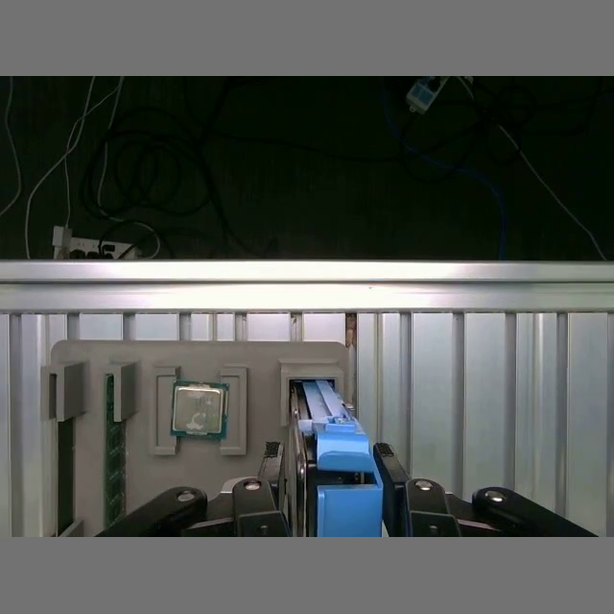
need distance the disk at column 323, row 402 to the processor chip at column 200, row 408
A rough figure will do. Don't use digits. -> One hundred eight millimetres.
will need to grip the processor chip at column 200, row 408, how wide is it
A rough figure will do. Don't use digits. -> Thirty-seven millimetres.
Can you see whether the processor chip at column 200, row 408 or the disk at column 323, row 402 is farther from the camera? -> The processor chip.
